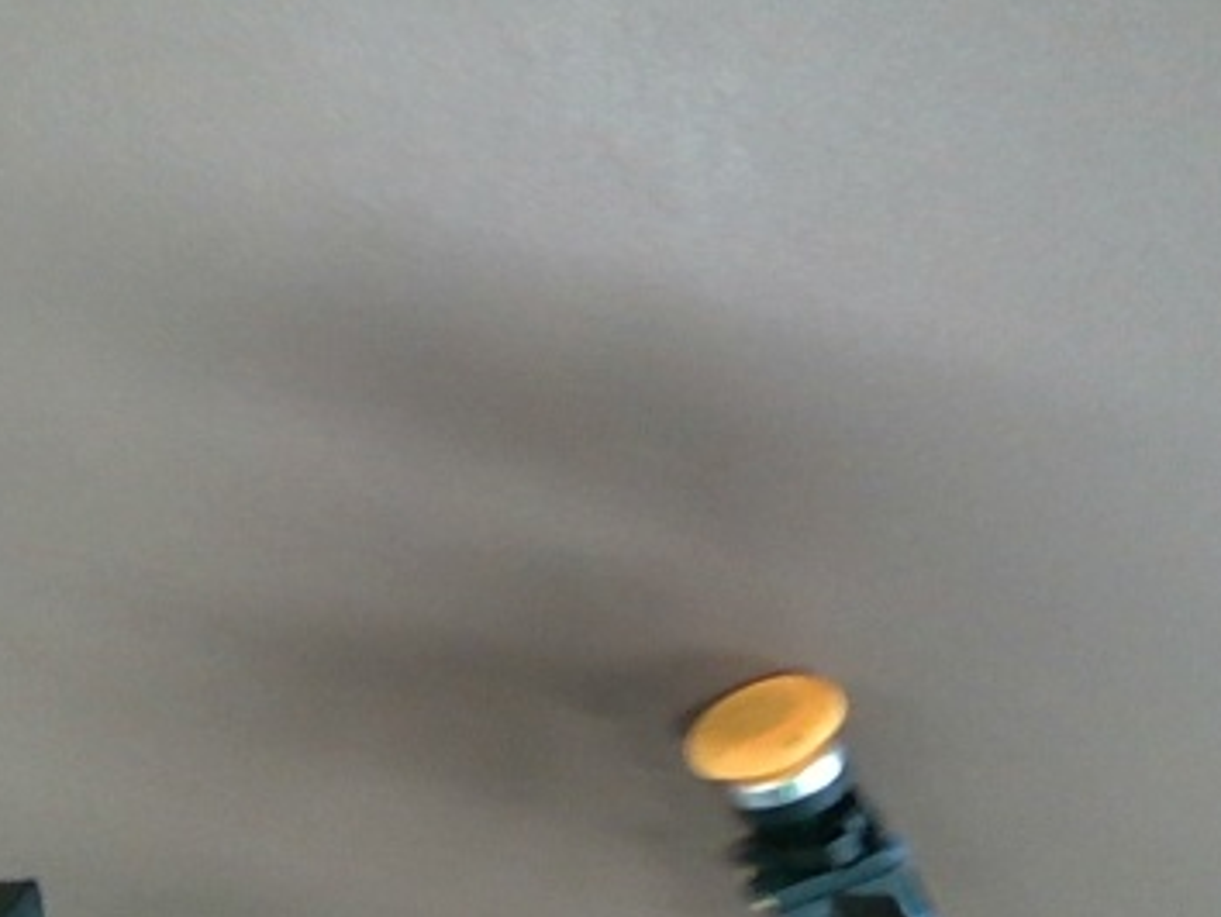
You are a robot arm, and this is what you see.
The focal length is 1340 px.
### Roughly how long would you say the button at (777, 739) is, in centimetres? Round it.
4 centimetres

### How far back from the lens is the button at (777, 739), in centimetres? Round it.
32 centimetres

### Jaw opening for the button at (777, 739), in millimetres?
26 millimetres

